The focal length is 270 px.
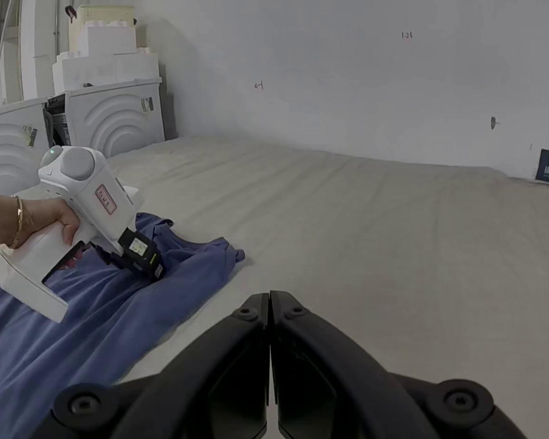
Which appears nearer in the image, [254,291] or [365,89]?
[254,291]

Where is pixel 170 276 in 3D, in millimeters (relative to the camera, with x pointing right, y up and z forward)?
(-143, -82, 350)

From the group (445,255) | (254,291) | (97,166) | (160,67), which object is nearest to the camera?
(97,166)

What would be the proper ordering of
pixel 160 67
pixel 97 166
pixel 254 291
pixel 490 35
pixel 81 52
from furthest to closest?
pixel 160 67 > pixel 81 52 > pixel 490 35 > pixel 254 291 > pixel 97 166

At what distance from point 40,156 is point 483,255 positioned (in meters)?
1.445

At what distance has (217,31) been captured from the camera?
3.477 ft

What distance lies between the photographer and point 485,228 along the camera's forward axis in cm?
43.4

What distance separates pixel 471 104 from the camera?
69.8cm

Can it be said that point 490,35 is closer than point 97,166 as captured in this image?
No

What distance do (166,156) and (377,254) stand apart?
2.833 feet

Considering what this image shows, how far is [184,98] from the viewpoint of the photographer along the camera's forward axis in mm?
1353

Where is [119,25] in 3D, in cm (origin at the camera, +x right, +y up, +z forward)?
(-80.9, 95.6, 94.8)

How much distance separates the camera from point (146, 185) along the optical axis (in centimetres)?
70.1

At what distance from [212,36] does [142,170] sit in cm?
80.0

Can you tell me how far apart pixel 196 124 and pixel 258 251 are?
1192mm

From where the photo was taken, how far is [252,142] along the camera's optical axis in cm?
112.8

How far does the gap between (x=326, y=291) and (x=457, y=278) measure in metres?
0.201

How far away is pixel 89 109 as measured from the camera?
37.18 inches

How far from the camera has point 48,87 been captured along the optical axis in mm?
1255

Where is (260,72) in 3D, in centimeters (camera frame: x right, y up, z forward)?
(-6.2, 65.0, 105.6)

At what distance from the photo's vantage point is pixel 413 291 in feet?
1.084

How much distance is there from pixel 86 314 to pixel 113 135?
1.091 meters
